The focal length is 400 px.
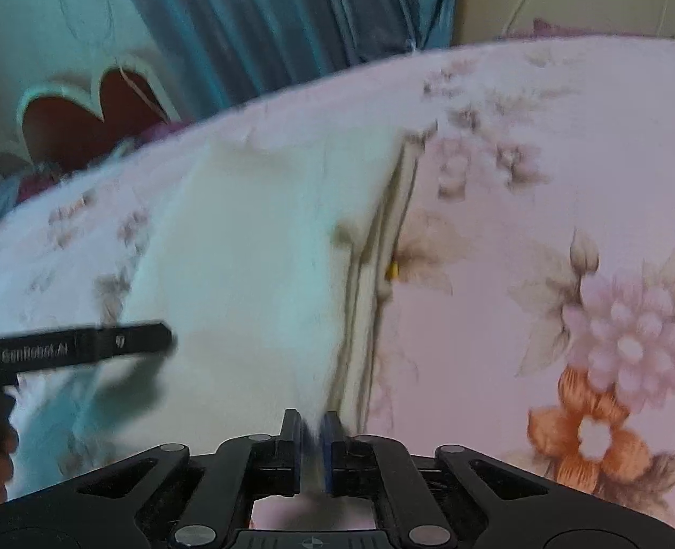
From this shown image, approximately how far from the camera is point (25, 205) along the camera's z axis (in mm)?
731

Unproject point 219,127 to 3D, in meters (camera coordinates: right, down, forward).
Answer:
(-0.170, -0.221, 0.545)

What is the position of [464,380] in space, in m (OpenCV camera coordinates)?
(0.062, 0.050, 0.182)

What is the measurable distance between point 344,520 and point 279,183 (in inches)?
8.07

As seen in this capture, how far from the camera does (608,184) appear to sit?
0.789ft

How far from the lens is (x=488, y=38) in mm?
1308

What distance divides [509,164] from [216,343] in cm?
25.4

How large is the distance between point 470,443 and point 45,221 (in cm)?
73.6

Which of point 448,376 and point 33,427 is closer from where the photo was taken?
point 448,376

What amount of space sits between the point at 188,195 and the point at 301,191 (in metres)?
0.08

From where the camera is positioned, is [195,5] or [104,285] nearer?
[104,285]

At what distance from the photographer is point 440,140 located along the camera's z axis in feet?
1.14

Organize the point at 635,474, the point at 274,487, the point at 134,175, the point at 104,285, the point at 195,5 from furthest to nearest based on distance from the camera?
the point at 195,5, the point at 134,175, the point at 104,285, the point at 635,474, the point at 274,487

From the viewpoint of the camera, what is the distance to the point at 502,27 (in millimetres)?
1265

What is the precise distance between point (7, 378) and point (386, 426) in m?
0.19

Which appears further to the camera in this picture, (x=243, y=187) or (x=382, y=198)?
(x=243, y=187)

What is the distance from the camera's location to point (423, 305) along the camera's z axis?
0.22 m

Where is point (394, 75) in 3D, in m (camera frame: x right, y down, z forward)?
(0.078, -0.264, 0.478)

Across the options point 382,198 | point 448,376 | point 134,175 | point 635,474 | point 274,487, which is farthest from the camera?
point 134,175

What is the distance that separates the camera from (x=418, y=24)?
1315 millimetres

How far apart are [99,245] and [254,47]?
1341 millimetres

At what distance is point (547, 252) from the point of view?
22.1cm

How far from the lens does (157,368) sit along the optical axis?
19.3cm
